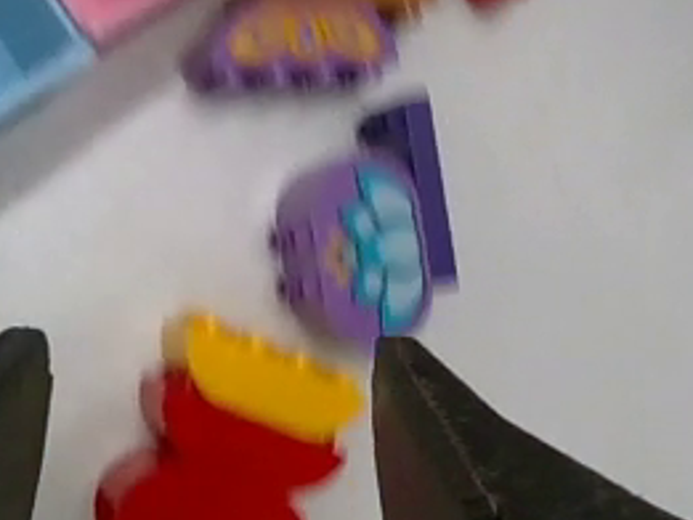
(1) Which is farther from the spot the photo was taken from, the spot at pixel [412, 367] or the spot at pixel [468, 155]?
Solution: Measured from the camera, the farther of the spot at pixel [412, 367] and the spot at pixel [468, 155] is the spot at pixel [468, 155].
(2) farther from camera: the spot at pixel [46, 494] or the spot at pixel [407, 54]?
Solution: Of the spot at pixel [46, 494] and the spot at pixel [407, 54], the one with the larger depth is the spot at pixel [407, 54].
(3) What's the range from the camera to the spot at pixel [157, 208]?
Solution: The z-distance from the camera to the spot at pixel [157, 208] is 337 millimeters.
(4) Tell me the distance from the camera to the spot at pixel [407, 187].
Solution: The estimated depth of the spot at pixel [407, 187] from the camera is 338 millimeters.
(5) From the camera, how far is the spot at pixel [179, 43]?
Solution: Looking through the camera, the spot at pixel [179, 43] is about 340 millimeters away.
